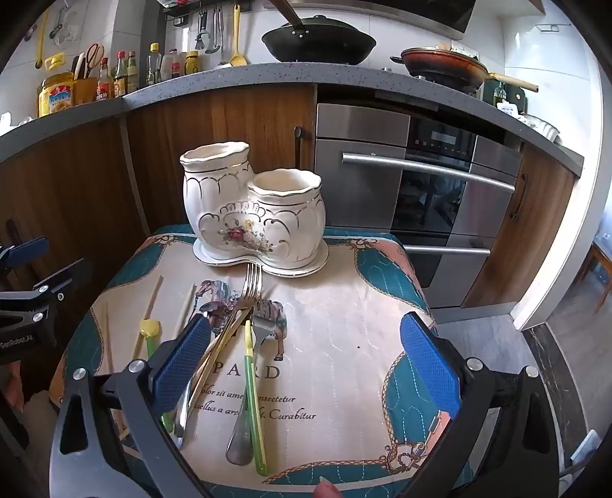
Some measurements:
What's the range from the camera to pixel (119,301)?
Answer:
9.5 inches
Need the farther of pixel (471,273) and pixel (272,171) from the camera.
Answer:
Pixel (471,273)
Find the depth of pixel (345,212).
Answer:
21.7 inches
